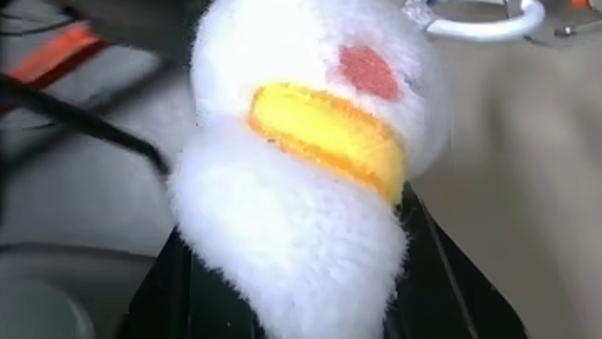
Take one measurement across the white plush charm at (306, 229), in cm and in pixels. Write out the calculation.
Actual size ≈ 2.4 cm
Edge pixels: (174, 203), (404, 249)
Apparent size = √((404 − 174)² + (249 − 203)²) = 235 px
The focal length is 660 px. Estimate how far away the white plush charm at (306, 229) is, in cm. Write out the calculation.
Depth = focal length × actual size ÷ apparent size = 660 × 2.4 ÷ 235 = 6.7 cm
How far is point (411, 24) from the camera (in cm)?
8.6
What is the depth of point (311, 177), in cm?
6.7
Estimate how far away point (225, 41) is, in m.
0.08
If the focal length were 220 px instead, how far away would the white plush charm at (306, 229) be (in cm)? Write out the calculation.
Depth = focal length × actual size ÷ apparent size = 220 × 2.4 ÷ 235 = 2.2 cm
